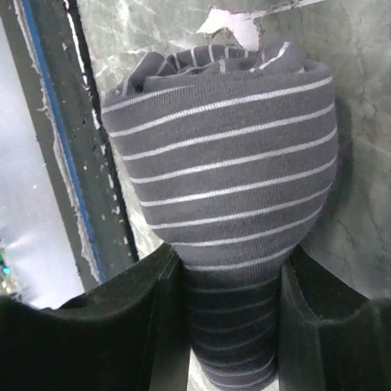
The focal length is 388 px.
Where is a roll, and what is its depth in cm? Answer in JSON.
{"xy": [223, 149], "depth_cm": 8.8}
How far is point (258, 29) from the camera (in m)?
0.13
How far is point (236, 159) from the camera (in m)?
0.09
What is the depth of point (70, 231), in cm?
33.8
